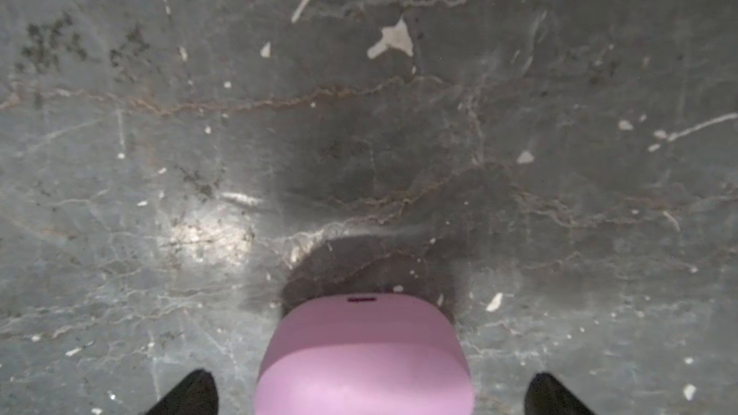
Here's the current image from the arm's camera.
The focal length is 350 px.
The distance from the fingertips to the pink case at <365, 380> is 0.3 inches.
